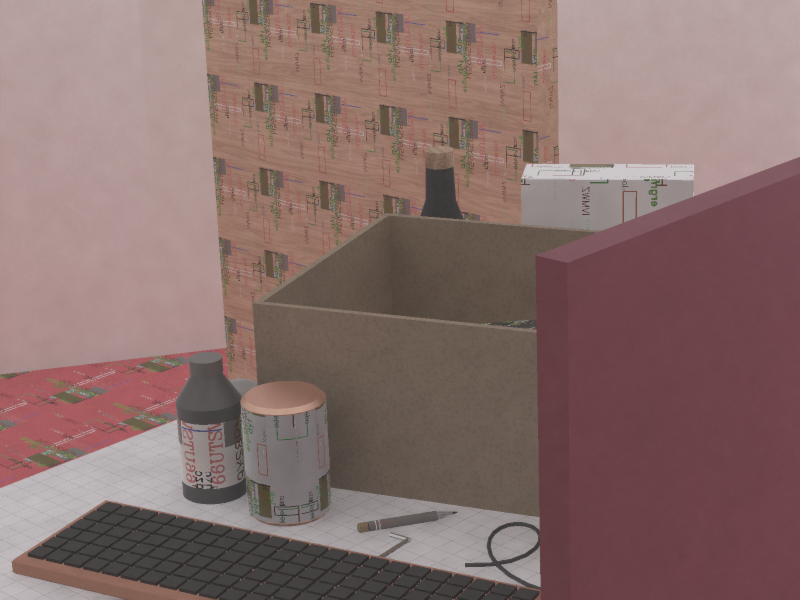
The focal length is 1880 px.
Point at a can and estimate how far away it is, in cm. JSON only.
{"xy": [286, 453], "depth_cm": 160.9}
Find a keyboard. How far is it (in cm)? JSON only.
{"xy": [230, 564], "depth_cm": 153.2}
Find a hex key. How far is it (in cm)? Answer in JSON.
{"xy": [398, 545], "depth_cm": 158.4}
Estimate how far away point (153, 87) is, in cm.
416.0
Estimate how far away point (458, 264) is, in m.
1.919
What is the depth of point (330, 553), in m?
1.544
